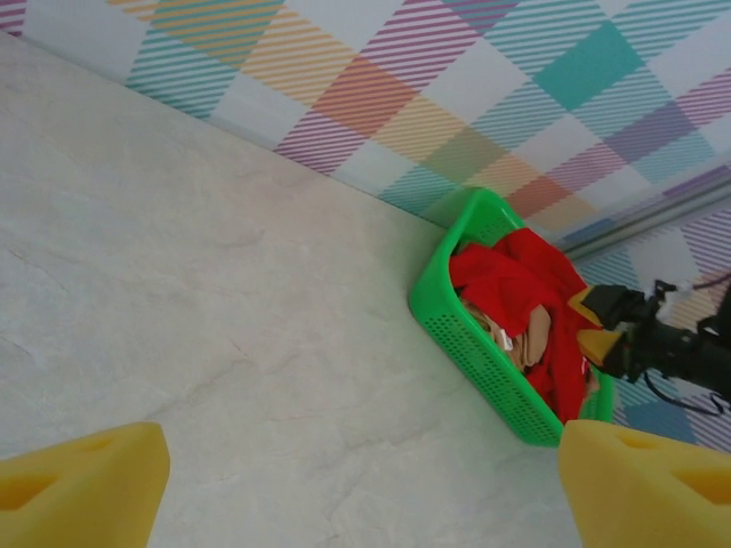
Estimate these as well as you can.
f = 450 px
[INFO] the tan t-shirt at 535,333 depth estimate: 600 millimetres
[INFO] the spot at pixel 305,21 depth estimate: 414 millimetres
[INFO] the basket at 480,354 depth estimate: 558 millimetres
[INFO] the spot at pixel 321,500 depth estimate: 421 millimetres
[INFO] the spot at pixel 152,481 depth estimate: 88 millimetres
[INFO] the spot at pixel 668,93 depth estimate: 529 millimetres
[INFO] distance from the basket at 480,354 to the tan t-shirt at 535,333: 97 millimetres
